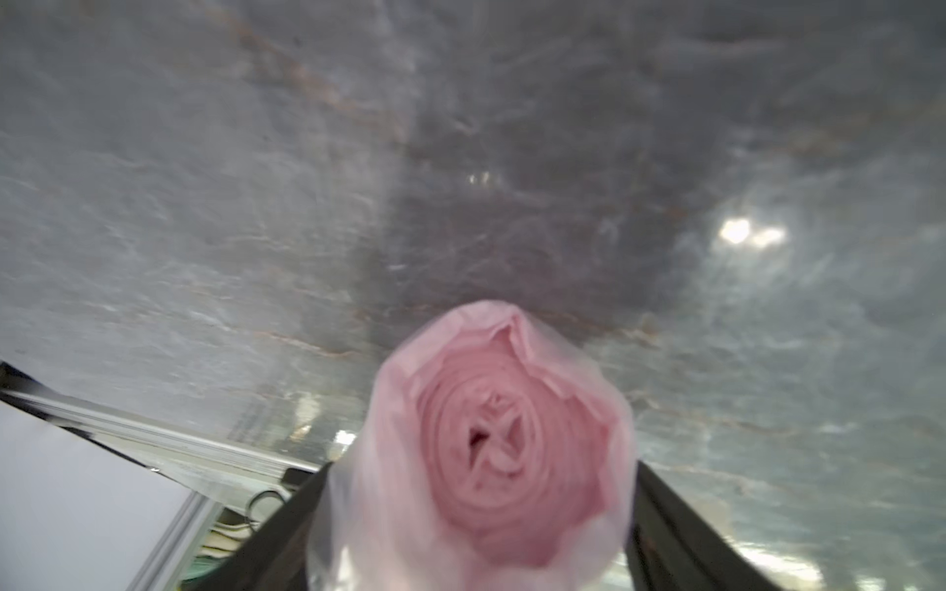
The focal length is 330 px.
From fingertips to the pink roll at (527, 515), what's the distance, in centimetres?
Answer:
My estimate: 3.7 cm.
